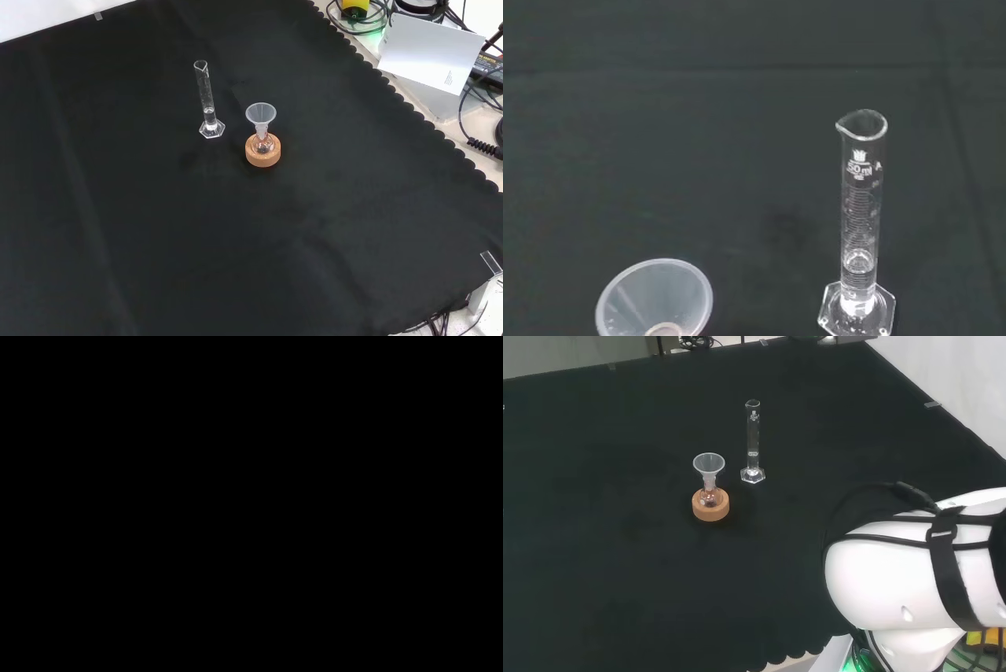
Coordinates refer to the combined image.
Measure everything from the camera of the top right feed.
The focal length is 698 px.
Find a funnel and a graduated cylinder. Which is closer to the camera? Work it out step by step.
Funnel: at (656, 310), depth ≈ 42.3 cm
Graduated cylinder: at (859, 231), depth ≈ 46.8 cm
Depths: 42.3 < 46.8
Closer: funnel
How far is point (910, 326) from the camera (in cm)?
53.5
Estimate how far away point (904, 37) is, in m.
0.83
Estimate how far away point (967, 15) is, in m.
0.87
